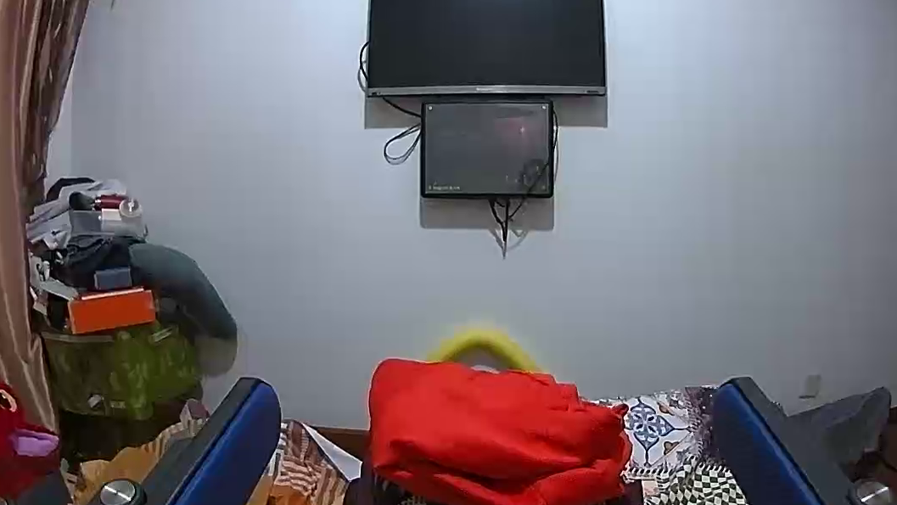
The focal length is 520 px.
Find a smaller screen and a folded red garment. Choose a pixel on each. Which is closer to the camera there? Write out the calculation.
Smaller screen: at (486, 150), depth ≈ 152.1 cm
Folded red garment: at (490, 443), depth ≈ 38.4 cm
Depths: 38.4 < 152.1
Closer: folded red garment
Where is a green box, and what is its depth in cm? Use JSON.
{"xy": [113, 358], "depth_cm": 117.8}
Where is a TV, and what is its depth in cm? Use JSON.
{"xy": [486, 27], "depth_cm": 149.2}
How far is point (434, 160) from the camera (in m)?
1.52
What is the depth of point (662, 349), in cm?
166.2
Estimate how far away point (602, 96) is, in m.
1.57
